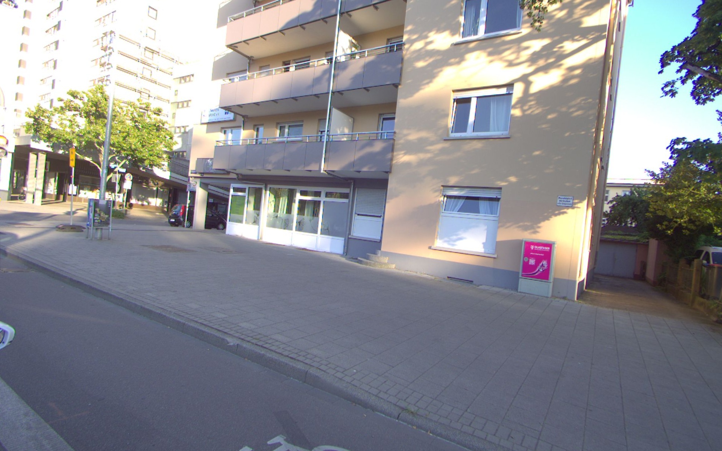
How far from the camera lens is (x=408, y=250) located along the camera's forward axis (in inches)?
460

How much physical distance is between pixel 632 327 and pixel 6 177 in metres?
43.2

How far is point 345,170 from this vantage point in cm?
1294

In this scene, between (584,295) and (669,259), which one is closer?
(584,295)

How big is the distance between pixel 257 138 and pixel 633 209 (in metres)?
32.5

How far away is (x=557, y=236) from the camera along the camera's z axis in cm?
936

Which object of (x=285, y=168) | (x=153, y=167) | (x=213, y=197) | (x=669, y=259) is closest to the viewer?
(x=285, y=168)

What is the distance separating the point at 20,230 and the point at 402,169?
13.2m

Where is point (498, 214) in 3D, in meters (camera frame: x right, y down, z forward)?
(3.76, -0.58, 10.31)

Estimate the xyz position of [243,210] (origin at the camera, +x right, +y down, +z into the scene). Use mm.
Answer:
(-6042, -1235, 18846)

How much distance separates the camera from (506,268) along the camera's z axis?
10017 mm

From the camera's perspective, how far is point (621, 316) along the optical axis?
25.8ft

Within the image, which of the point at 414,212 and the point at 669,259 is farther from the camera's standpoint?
the point at 669,259

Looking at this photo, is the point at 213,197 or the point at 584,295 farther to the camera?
the point at 213,197

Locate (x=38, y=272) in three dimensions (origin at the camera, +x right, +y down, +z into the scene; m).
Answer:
(-6.24, 0.68, 7.15)

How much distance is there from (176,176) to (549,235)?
3867 cm

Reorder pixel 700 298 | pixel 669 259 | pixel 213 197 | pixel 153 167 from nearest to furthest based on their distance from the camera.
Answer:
1. pixel 700 298
2. pixel 669 259
3. pixel 153 167
4. pixel 213 197

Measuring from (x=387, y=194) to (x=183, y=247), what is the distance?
274 inches

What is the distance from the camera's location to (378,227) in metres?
14.1

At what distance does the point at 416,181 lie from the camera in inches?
455

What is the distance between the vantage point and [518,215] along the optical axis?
389 inches

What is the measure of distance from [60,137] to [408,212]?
2823 centimetres

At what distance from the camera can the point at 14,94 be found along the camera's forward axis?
6502 centimetres
